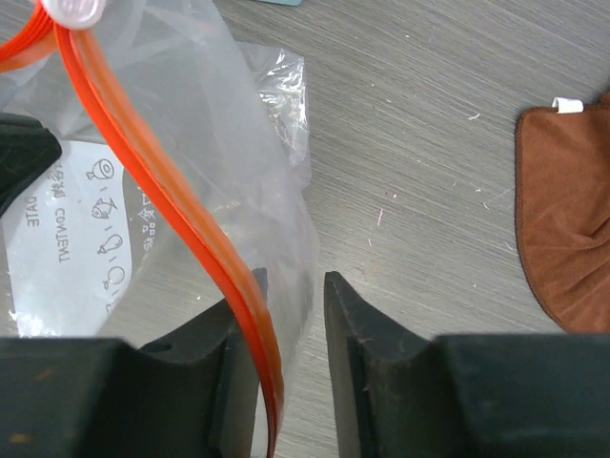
Estimate how far from the lens pixel [433, 220] is. Use millimeters. Reply in plain English. -> 371 mm.
How far would I have to move to get from pixel [494, 219] to pixel [433, 220] in a straight line? Use millimeters. Reply in plain English. -> About 65 mm.
what is distance of pixel [494, 219] to the camera
Use millimeters. Reply in plain English. -> The depth is 377 mm.
Estimate the distance from the camera to pixel [295, 413]. Use millimeters. Reply in plain English. -> The depth is 370 mm.
Distance of pixel [183, 260] from the lens? Use millimeters. Reply in plain English. -> The depth is 349 mm.
How far away does pixel [324, 116] sit from the point where this was shot? Use millimeters. Reply in plain English. -> 353 mm, roughly.
what is distance of pixel [609, 220] to the camera
Use millimeters. Reply in plain English. -> Looks like 372 mm.
